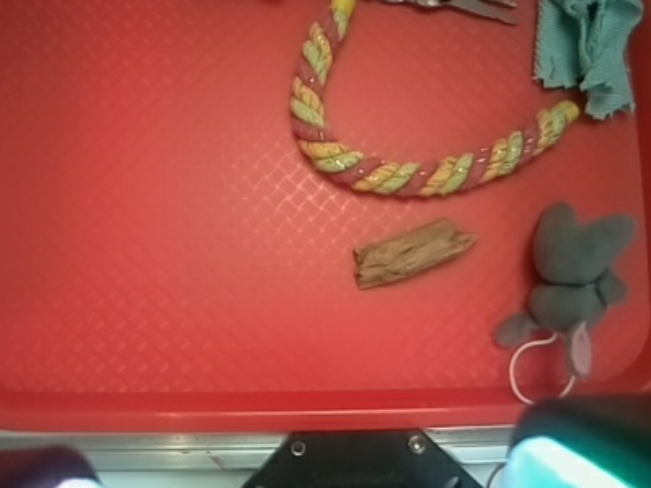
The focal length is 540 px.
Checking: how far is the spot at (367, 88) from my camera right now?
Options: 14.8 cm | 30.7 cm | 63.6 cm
30.7 cm
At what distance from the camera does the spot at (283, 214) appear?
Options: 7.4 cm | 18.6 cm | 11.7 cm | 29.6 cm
29.6 cm
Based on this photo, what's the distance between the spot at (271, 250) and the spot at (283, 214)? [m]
0.021 m.
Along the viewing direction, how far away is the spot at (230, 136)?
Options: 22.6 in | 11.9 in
11.9 in
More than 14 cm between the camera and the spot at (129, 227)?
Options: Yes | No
Yes
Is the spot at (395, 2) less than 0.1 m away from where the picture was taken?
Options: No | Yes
No
